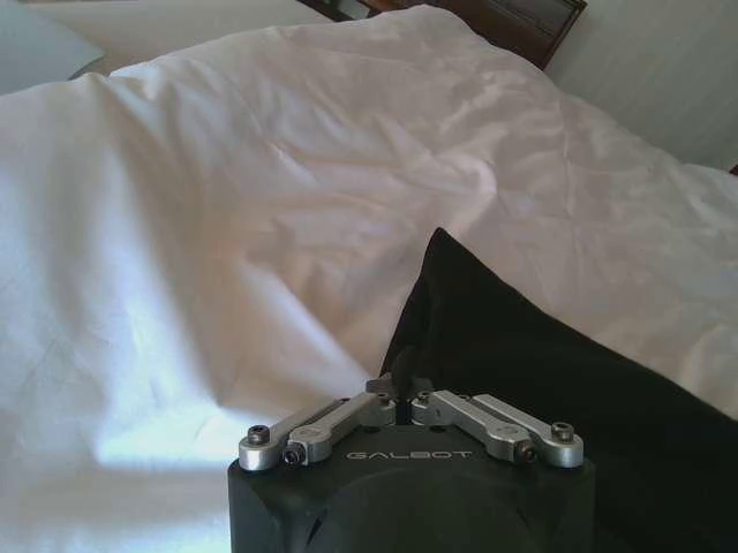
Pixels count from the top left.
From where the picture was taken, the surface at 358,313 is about 1.0 feet away.
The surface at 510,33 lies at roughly 8.9 feet from the camera.
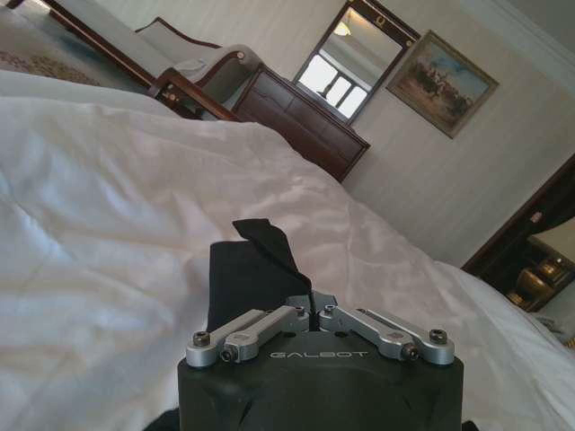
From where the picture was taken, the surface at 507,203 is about 11.1 feet away.
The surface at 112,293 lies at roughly 0.9 feet from the camera.
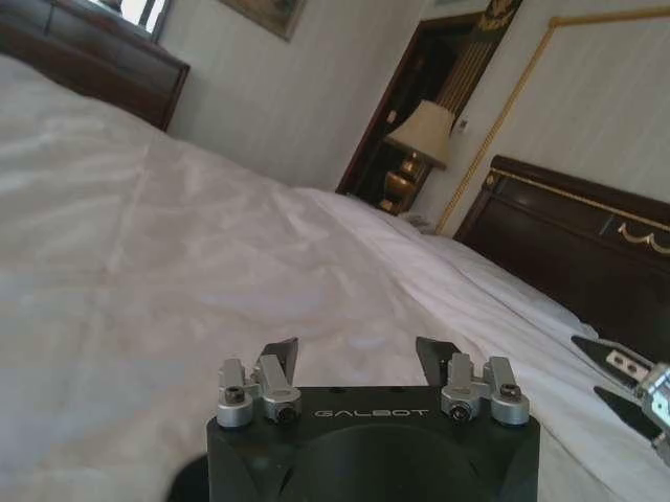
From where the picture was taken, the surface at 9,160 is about 1.8 feet away.
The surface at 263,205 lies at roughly 3.5 feet from the camera.
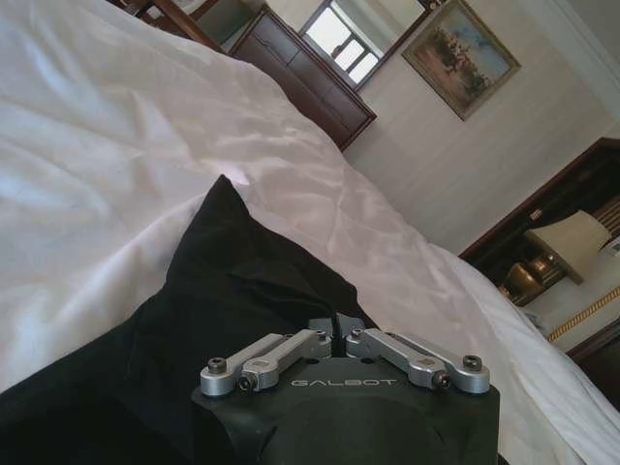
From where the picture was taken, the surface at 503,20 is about 10.0 feet away.
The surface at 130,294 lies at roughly 0.7 feet from the camera.
